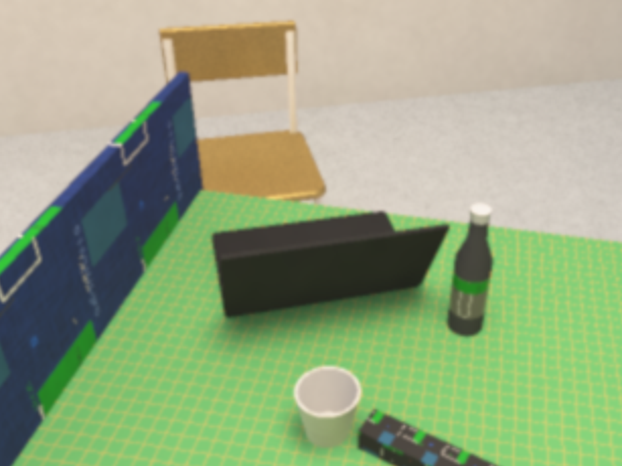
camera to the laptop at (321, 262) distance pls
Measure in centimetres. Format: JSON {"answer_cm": 109.4}
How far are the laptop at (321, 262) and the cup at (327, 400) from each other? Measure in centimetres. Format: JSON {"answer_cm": 20.2}
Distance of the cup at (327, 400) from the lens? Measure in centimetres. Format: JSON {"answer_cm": 103.2}
